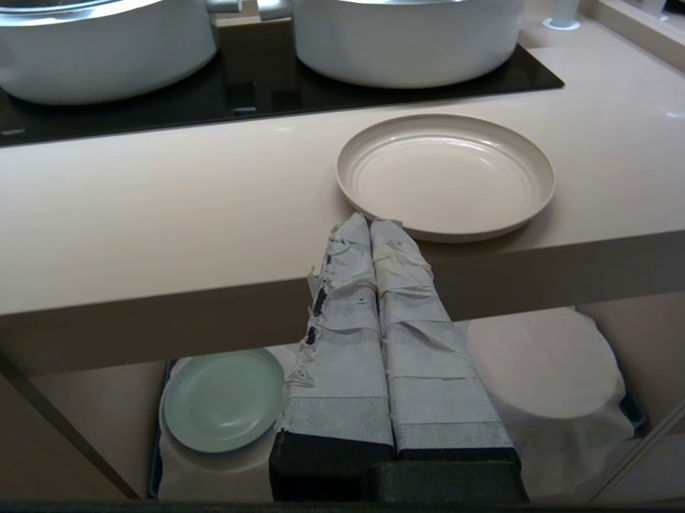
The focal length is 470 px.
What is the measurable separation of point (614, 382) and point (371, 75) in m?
0.614

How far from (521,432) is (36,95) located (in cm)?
84.1

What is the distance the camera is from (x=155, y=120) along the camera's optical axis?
0.574 m

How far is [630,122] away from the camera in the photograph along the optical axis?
0.536 m

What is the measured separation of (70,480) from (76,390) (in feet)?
0.427

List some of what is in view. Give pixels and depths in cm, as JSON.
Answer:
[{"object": "cream-beige plate", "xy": [443, 175], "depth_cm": 46.7}, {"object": "mint-green plate", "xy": [222, 400], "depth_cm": 75.8}]

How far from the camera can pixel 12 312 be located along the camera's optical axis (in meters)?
0.356

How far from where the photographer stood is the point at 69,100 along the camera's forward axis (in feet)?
1.929

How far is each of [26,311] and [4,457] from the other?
262mm

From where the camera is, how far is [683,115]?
1.781ft

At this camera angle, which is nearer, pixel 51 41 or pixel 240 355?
pixel 51 41

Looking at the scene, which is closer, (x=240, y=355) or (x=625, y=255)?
(x=625, y=255)

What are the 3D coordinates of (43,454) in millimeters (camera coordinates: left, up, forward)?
(337, -224, 509)

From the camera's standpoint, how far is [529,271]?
40.8cm

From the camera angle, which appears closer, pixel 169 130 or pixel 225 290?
pixel 225 290

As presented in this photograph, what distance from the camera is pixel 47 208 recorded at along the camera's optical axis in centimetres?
45.1

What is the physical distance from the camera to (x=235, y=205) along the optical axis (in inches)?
17.51

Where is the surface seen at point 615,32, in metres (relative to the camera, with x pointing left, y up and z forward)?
(-0.427, 0.351, 0.737)
